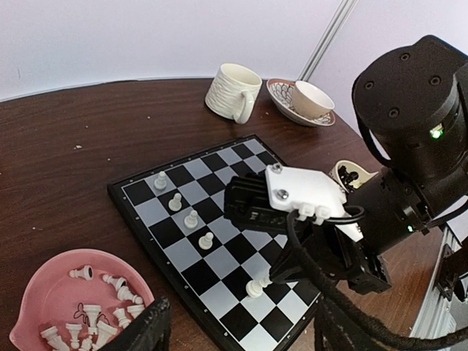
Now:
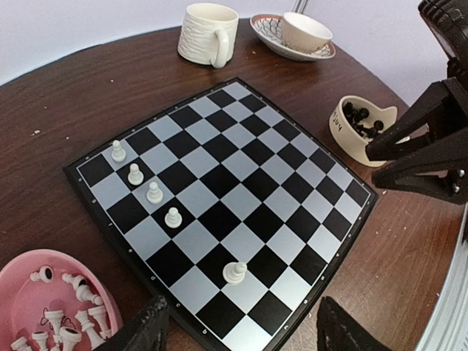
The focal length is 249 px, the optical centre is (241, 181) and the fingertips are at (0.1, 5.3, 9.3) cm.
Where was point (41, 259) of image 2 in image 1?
[85, 258]
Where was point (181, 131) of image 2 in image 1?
[211, 174]
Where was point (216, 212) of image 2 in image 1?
[238, 241]
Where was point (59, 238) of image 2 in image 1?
[99, 244]
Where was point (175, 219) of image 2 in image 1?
[207, 243]
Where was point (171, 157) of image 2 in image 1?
[203, 193]
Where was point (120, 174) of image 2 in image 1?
[160, 200]
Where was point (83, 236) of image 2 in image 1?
[122, 246]
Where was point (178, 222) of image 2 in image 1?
[209, 245]
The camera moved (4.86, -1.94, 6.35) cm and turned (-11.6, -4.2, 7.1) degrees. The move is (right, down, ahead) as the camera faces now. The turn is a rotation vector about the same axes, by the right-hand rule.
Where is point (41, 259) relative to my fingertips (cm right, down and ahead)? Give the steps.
Match in image 1: (85, 258)
Lens distortion: too large to triangulate
Depth ≈ 16.0 cm
Right of the camera ≈ -17.2 cm
Down from the camera ≈ 6.7 cm
Offset = (right, down, depth) - fingertips = (-17.2, 6.7, 16.0) - (0.1, 5.3, 9.3) = (-17.3, 1.4, 6.7) cm
Between the fingers? no
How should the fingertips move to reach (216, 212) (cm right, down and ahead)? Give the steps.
Match in image 1: (238, 241)
Lens distortion: small
With the camera's turn undone = (238, 241) rotated by (11.6, 4.2, -7.1) degrees = (260, 188)
Disparity in x = 260 - 216 = 44 px
Pixels from centre = 260 - 241 = 19 px
Depth = (focal length * move right - pixels from centre * move ahead) / disparity = (249 * 4.86 - 19 * 6.35) / 44 = (1210.14 - 120.65) / 44 = 1089.49 / 44 = 24.8 cm
Right of the camera = (x - centre x) * depth / focal length = (216 - 241) * 24.8 / 249 = -2.5 cm
Down from the camera = (y - centre y) * depth / focal length = (212 - 181) * 24.8 / 249 = 3.1 cm
Offset = (right, down, depth) - fingertips = (-2.5, 3.1, 24.8) - (0.1, 5.3, 9.3) = (-2.6, -2.2, 15.5) cm
Between the fingers? no
